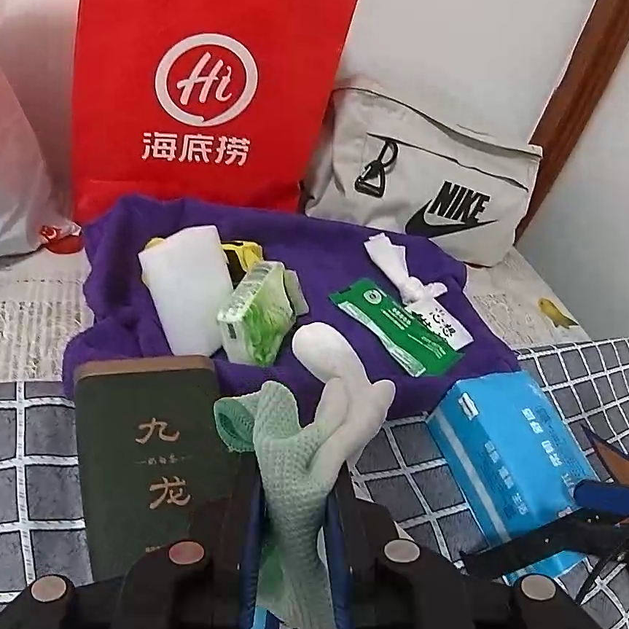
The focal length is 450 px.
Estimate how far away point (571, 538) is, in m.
0.193
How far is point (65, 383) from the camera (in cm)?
23.3
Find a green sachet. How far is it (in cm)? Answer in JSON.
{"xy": [391, 326], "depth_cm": 39.5}
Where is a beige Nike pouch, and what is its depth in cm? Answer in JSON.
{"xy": [429, 174], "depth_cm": 44.6}
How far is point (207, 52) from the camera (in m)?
0.300
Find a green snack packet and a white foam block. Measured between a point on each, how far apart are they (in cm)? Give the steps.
Green snack packet: pixel (257, 313), depth: about 29.4 cm
White foam block: pixel (184, 299), depth: about 28.6 cm
Gap in the image plane: about 4.8 cm
Depth gap = 29.4 - 28.6 = 0.8 cm
Distance = sqrt(gap in the image plane^2 + depth gap^2) = sqrt(4.8^2 + 0.8^2) = 4.9 cm
